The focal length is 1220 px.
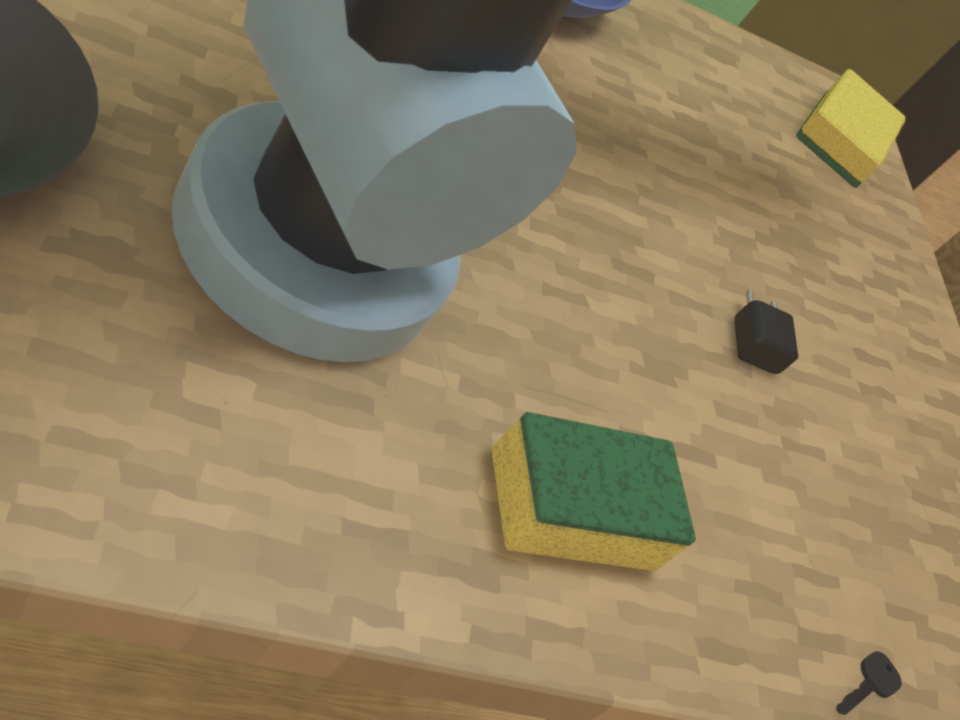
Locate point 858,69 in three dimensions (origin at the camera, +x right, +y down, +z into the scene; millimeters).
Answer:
(655, -503, 2109)

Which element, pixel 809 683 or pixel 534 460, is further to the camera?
pixel 809 683

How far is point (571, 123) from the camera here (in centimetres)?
50.9

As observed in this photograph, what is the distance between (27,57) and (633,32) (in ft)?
1.558

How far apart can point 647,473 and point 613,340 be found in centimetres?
12.1

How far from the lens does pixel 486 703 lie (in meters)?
0.548

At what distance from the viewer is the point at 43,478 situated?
47.9cm

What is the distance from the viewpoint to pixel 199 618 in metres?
0.478

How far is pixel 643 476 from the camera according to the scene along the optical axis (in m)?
0.594

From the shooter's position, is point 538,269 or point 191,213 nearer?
point 191,213

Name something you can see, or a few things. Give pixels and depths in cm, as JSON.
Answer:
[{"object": "charger", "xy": [765, 335], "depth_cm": 73.1}]

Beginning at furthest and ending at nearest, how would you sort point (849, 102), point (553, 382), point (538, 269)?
point (849, 102) → point (538, 269) → point (553, 382)

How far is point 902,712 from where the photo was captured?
2.106 feet

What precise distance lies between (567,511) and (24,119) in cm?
31.1

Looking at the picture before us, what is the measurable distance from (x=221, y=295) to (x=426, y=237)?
0.331 ft

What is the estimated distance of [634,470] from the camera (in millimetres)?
593

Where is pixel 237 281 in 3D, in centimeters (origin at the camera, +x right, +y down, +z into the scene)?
(-10.9, -3.5, 55.0)

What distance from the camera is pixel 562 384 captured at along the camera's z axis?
65.6 centimetres
